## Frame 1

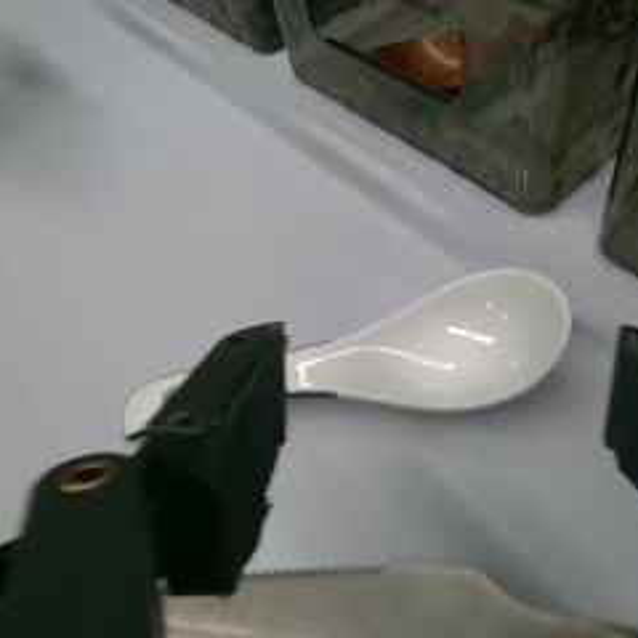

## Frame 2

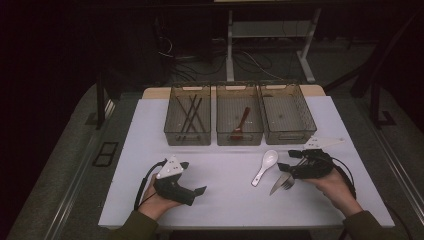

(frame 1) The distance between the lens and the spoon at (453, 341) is seventeen centimetres.
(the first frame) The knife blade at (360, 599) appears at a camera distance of fourteen centimetres.
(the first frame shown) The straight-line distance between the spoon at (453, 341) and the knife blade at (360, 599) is seven centimetres.
